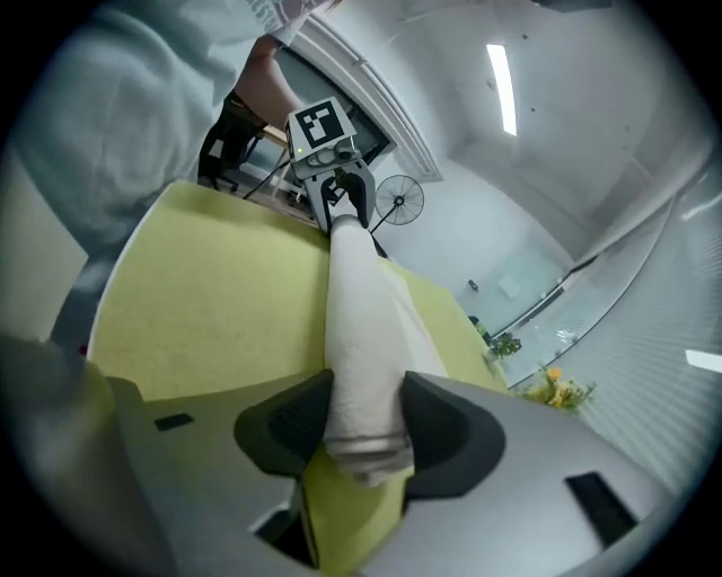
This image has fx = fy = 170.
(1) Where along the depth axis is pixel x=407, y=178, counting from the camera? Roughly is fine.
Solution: Approx. 240 cm
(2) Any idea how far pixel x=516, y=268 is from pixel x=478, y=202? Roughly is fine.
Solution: Approx. 131 cm
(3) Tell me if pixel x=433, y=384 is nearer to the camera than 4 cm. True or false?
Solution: False
